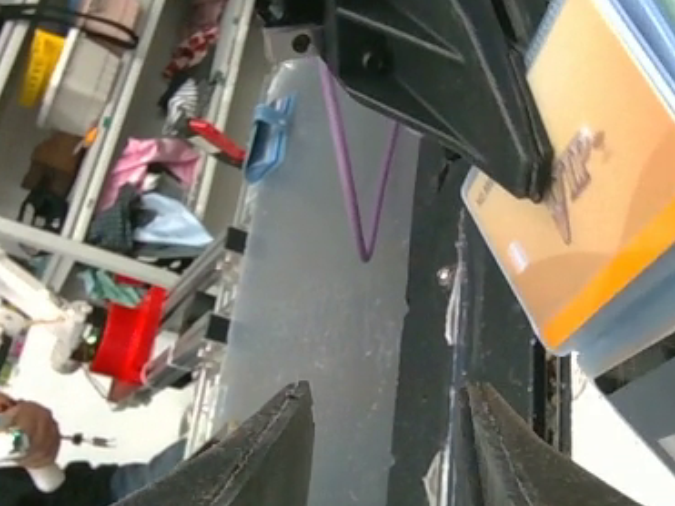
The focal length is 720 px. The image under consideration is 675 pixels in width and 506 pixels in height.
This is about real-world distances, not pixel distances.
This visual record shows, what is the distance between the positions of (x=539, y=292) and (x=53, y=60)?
233.6 cm

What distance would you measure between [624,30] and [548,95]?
29mm

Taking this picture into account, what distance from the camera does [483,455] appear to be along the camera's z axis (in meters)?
0.112

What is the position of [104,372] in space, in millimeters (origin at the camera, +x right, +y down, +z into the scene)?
(-342, 178, 1085)

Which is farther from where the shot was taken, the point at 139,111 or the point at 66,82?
the point at 139,111

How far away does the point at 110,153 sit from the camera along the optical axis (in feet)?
7.483

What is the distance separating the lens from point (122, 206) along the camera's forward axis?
2.154 meters

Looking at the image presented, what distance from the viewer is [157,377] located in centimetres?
100.6

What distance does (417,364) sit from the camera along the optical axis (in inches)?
17.38

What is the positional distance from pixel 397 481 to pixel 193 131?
0.675m

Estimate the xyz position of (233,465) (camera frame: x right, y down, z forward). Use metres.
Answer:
(-0.014, 0.030, 0.100)

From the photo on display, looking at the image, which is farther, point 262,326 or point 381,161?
point 262,326

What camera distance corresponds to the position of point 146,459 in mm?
1145

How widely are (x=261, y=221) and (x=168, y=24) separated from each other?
218.1 cm

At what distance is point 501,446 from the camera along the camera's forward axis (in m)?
0.101

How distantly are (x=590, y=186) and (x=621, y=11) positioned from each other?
3.8cm

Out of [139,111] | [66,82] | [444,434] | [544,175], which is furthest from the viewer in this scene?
[139,111]

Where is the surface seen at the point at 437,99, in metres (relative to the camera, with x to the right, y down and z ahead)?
(0.028, -0.042, 0.198)

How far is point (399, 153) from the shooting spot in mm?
573

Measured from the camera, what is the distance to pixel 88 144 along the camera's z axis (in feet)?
7.602

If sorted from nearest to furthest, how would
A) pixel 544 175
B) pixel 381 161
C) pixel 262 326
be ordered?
pixel 544 175
pixel 381 161
pixel 262 326

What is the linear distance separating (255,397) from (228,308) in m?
0.202

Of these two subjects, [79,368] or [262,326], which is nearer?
[262,326]
